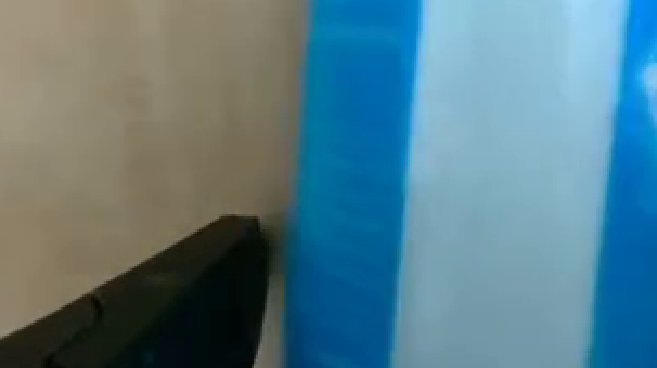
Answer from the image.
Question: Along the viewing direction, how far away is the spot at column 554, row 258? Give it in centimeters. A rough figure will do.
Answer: 8 centimeters

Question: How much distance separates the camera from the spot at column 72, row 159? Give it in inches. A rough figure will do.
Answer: 4 inches

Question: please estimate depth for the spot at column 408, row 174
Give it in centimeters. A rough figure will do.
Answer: 8 centimeters

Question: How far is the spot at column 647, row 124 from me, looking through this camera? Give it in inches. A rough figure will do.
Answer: 3 inches

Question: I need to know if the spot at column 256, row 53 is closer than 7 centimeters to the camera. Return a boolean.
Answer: false

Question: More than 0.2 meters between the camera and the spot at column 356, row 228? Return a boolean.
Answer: false

